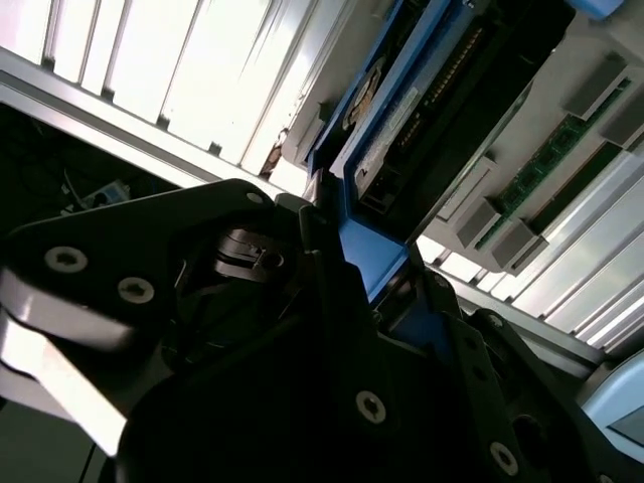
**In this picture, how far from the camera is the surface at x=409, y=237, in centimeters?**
13.0 cm

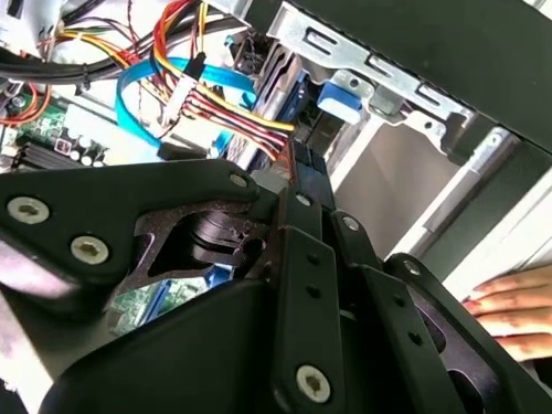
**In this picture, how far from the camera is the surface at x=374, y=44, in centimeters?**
14.4 cm

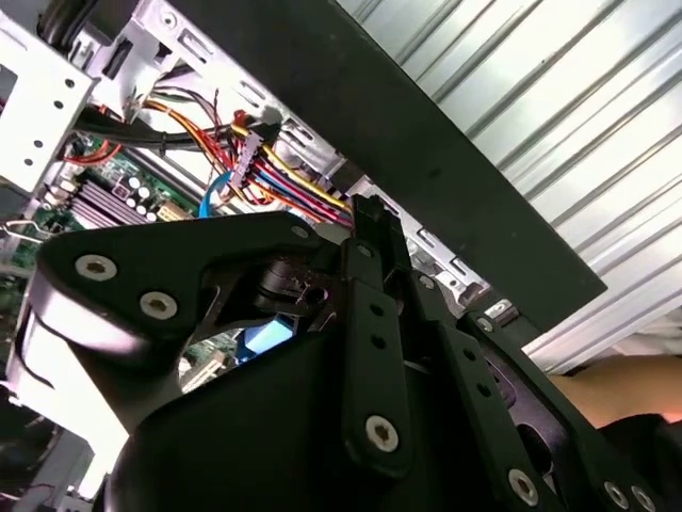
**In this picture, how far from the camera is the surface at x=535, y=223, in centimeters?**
17.3 cm

